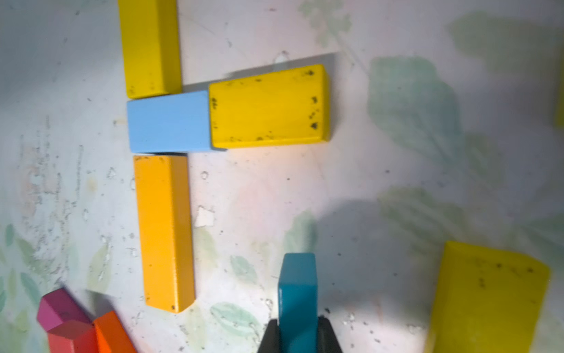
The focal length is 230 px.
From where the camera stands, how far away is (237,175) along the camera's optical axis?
136 mm

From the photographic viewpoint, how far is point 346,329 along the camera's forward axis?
115 millimetres

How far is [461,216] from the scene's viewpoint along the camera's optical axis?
95mm

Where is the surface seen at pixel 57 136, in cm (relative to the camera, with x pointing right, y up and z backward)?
(-18.7, 3.0, -20.3)

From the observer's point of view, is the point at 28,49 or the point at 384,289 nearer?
the point at 384,289

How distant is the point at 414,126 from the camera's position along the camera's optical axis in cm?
10.1

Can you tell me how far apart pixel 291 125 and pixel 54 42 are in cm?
21.6

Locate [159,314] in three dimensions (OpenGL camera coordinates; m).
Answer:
(-0.091, -0.096, -0.169)

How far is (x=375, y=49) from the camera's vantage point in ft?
0.346

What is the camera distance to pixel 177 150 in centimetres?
13.3

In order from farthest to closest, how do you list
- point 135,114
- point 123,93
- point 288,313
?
point 123,93
point 135,114
point 288,313

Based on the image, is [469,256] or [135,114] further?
[135,114]

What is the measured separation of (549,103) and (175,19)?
0.591ft

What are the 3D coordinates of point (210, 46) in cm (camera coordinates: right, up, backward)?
(-4.0, 6.8, -13.8)

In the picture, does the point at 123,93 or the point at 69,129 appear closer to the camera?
the point at 123,93

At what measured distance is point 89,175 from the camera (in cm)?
18.9

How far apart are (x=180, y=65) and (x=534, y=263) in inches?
7.40

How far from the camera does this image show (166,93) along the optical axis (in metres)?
0.138

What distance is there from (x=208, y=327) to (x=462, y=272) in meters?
0.150

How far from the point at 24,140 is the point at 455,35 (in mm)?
332

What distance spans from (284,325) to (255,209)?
0.210 ft

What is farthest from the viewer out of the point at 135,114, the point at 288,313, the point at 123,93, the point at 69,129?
the point at 69,129

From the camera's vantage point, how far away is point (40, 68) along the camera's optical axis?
205 mm
